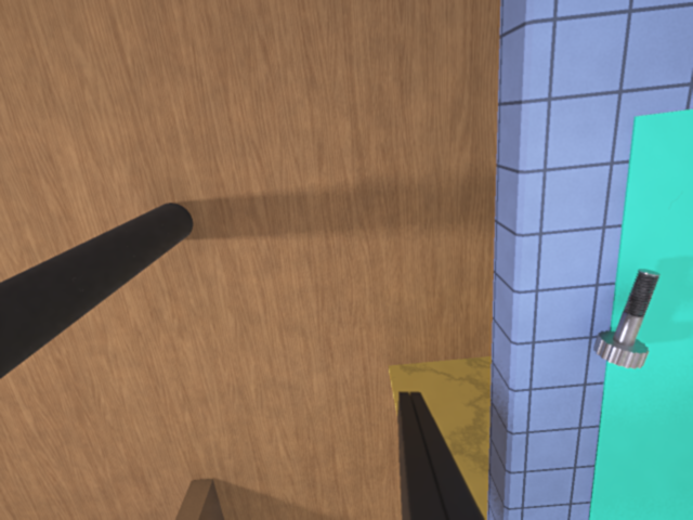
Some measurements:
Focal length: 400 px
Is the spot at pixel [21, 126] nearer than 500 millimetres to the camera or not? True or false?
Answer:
False.
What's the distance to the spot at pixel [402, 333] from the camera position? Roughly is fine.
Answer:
That's 1030 millimetres.
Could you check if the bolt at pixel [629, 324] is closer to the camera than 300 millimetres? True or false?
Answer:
True.
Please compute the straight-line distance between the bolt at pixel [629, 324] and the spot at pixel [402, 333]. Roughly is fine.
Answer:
roughly 877 millimetres
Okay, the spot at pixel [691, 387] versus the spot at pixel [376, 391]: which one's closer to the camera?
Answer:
The nearer one is the spot at pixel [691, 387].
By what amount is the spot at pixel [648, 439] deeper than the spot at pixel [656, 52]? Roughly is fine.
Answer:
by 59 millimetres
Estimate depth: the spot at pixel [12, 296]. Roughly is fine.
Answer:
About 444 millimetres from the camera.
